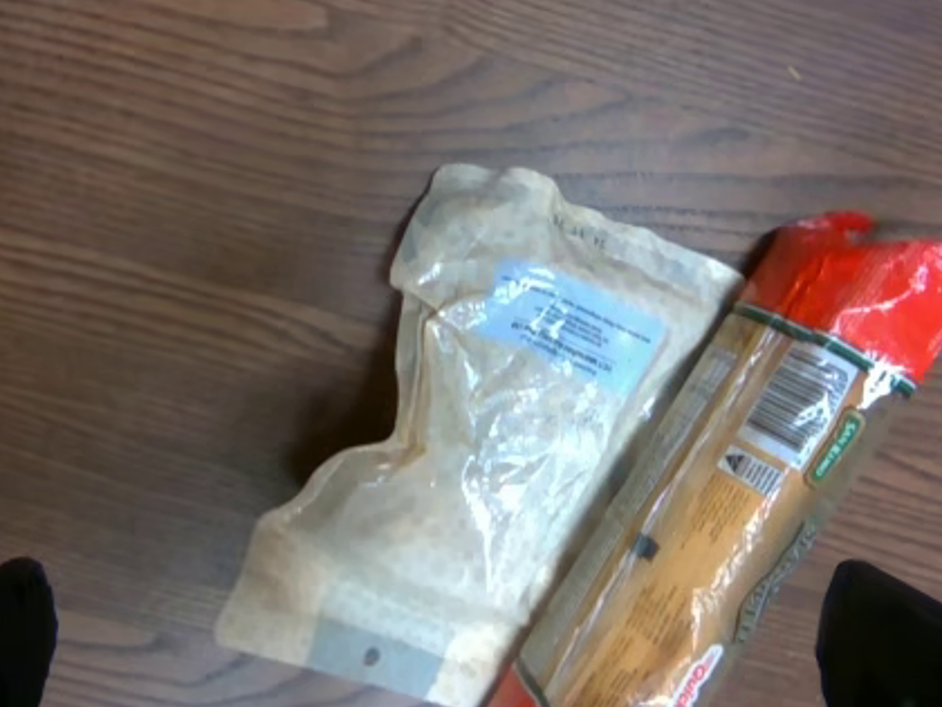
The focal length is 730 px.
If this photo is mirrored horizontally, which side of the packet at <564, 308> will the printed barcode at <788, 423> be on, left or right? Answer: Left.
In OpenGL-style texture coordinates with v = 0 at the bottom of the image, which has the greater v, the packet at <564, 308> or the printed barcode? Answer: The packet.
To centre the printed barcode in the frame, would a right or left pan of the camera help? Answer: Right.
